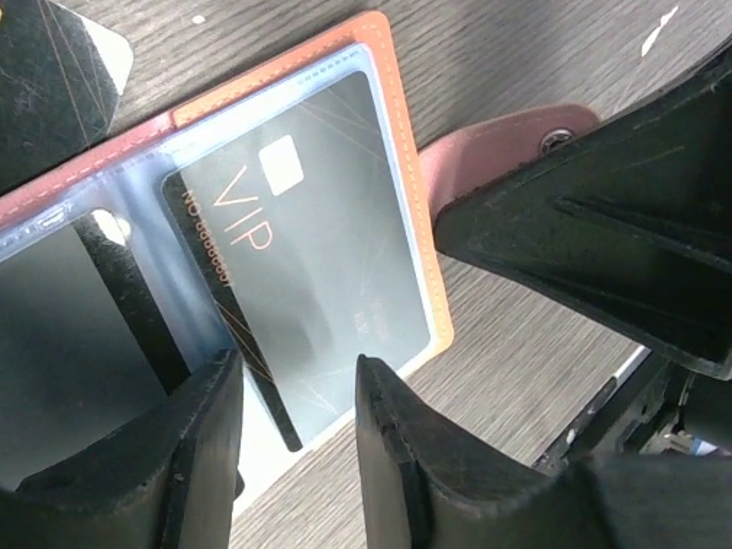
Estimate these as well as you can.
Q1. Compute the depth of the spot at pixel (x=119, y=299) in camera coordinates.
A1. 12.3cm

Q2. Note to self: check how much farther the spot at pixel (x=619, y=177) is from the camera than the spot at pixel (x=123, y=45).
A2. 3.8cm

Q3. How far back from the lens is the spot at pixel (x=100, y=65)?
A3. 11.2cm

Q4. Give me the depth of the spot at pixel (x=205, y=361).
A4. 14.0cm

Q5. Depth reading at the spot at pixel (x=177, y=457)?
A5. 8.1cm

Q6. Tell me the distance between the camera and the spot at pixel (x=294, y=409).
A6. 16.3cm

Q7. Estimate how far the spot at pixel (x=294, y=409) lies from the spot at pixel (x=123, y=45) in the physical scene.
A7. 9.6cm

